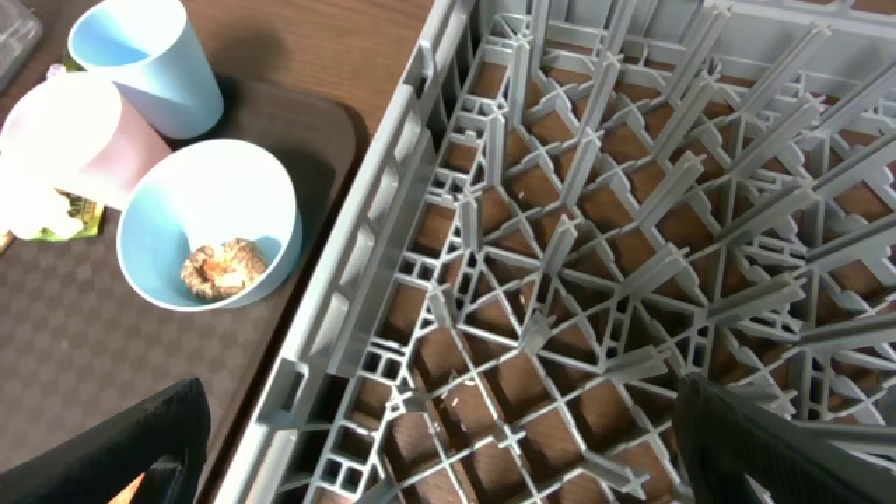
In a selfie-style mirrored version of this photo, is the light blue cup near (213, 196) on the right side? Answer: Yes
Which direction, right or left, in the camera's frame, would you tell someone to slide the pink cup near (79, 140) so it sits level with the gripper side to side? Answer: Right
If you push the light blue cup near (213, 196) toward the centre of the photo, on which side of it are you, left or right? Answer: Left
